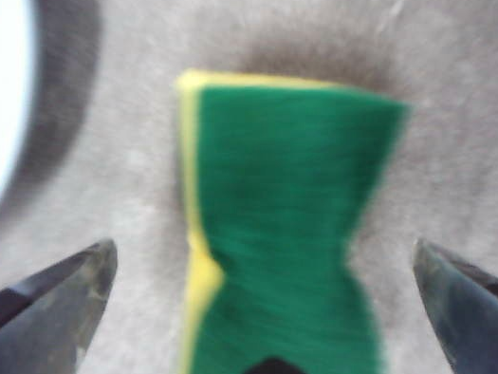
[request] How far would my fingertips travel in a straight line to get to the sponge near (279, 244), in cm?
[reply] 0.4
